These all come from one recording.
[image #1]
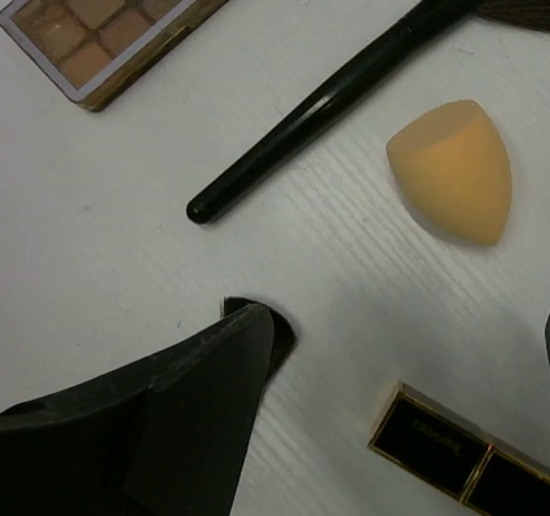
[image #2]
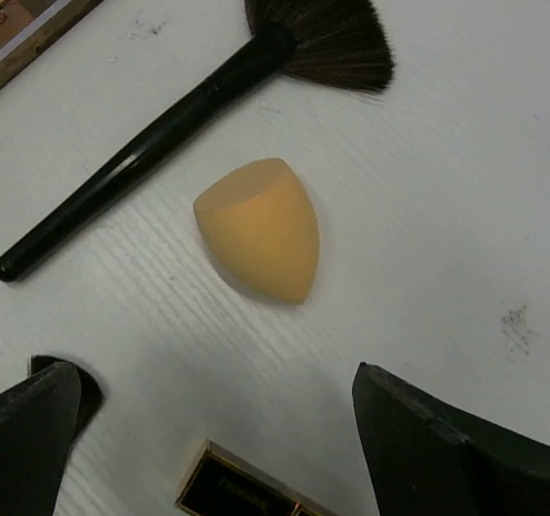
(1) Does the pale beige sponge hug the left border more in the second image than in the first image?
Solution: Yes
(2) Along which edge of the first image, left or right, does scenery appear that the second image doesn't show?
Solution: Left
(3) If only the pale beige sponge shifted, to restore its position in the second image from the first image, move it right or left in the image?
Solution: Left
